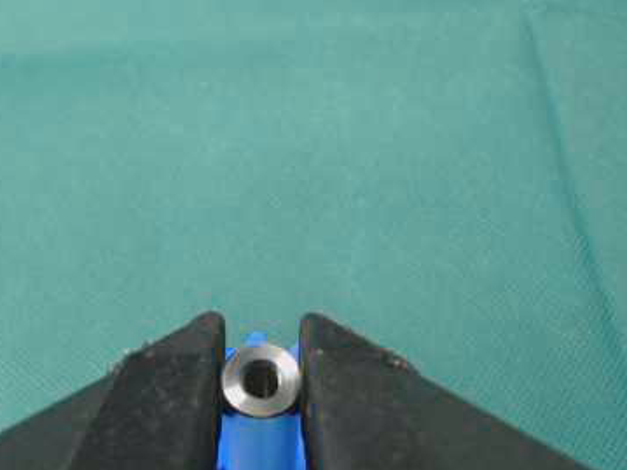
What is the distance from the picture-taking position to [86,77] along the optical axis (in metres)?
0.306

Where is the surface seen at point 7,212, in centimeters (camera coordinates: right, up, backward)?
(-7.7, 0.6, -28.3)

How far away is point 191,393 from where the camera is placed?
0.390 feet

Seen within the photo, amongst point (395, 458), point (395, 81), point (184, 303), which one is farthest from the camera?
point (395, 81)

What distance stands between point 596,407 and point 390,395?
0.156 metres

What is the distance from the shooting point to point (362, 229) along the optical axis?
0.932ft

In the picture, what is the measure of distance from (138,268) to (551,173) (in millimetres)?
108

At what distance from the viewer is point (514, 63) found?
0.314 meters

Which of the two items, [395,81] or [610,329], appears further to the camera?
[395,81]

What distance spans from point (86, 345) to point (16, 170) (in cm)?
5.4

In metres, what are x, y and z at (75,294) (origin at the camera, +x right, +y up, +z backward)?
(-0.057, -0.014, -0.271)

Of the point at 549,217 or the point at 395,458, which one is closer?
the point at 395,458

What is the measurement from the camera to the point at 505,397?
0.858ft

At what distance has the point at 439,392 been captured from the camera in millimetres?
120

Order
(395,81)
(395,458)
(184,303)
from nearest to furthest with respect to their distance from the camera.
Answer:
1. (395,458)
2. (184,303)
3. (395,81)

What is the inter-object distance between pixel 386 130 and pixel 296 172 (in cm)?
2.7

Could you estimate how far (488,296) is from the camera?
27.6 centimetres

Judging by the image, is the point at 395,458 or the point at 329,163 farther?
the point at 329,163

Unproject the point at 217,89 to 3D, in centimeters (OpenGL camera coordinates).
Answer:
(-2.6, 3.9, -30.6)

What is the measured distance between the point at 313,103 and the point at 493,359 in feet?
0.279

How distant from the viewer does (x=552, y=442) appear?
25.6 centimetres

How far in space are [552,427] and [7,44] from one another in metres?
0.176

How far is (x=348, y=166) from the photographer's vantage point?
0.294 m
